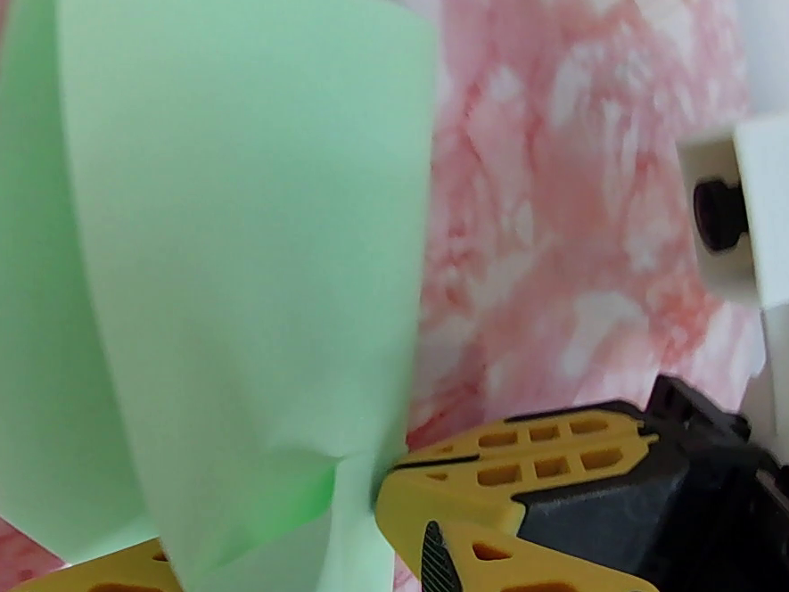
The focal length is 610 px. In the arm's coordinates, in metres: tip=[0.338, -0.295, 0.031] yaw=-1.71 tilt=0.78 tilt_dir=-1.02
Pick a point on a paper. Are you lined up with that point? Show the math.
Paper: at (236, 217)
Spot straight below the gripper: (229, 488)
Offset right in the image ≈ 0.005 m
Offset up in the image ≈ 0.051 m
Image right, in the arm's axes = (cos(yaw), sin(yaw)) = (cos(-1.71), sin(-1.71)) = (-0.139, -0.990)
Image up, in the arm's axes = (-sin(yaw), cos(yaw)) = (0.990, -0.139)
Move = offset right × image right + offset up × image up = 0.005 × (-0.139, -0.990) + 0.051 × (0.990, -0.139) = (0.050, -0.012) m
Target = tip + move = (0.338, -0.295) + (0.050, -0.012) = (0.388, -0.307) m
Distance to move = √(0.050² + (-0.012)²) = 0.051 m
Lined up (within 0.02 m)? 0.051 ≥ 0.02, so no
